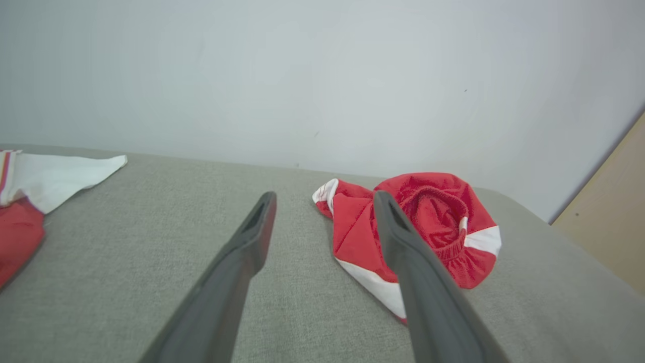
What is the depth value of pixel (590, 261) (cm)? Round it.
41 centimeters

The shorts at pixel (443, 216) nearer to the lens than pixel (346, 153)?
Yes

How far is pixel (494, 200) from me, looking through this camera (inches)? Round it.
22 inches

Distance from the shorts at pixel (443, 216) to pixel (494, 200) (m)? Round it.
0.38 meters

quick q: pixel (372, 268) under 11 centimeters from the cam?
No

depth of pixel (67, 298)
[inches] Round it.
6 inches

